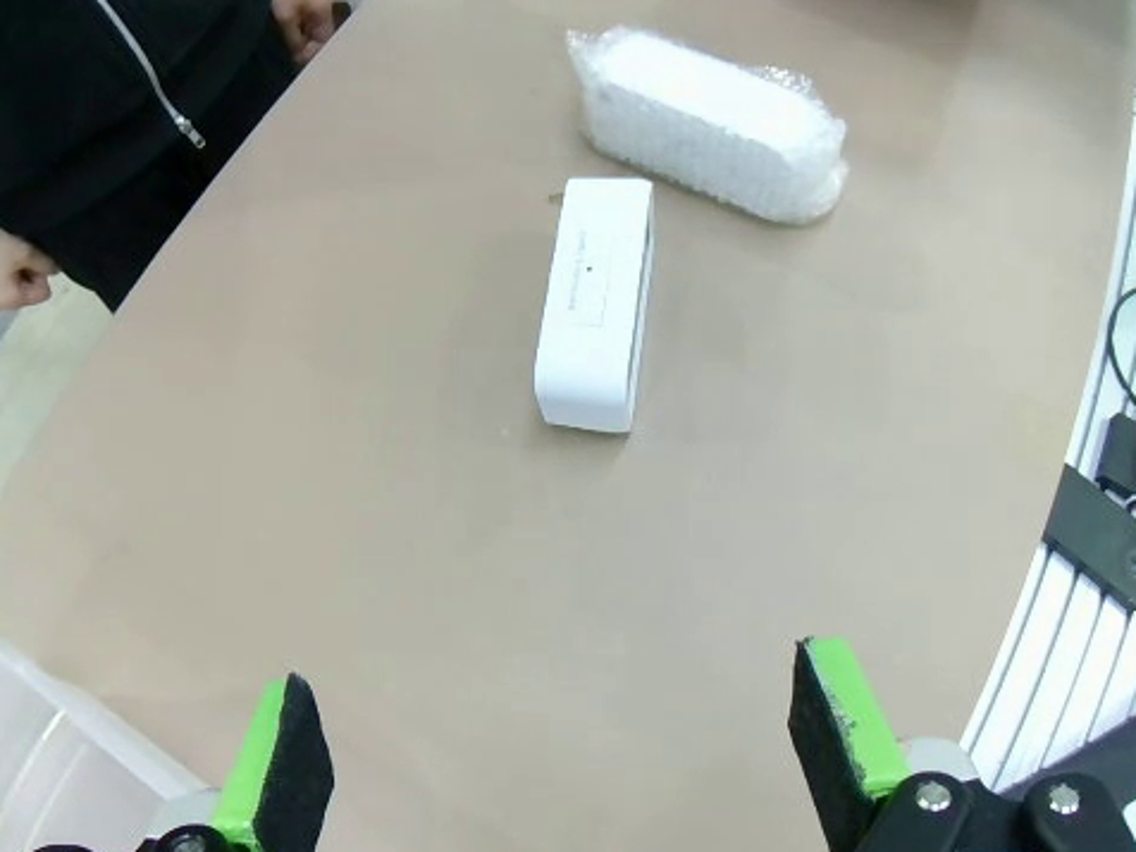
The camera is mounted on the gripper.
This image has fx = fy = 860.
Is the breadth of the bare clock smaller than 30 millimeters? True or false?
False
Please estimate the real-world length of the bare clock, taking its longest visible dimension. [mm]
139 millimeters
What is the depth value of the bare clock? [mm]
437 millimeters
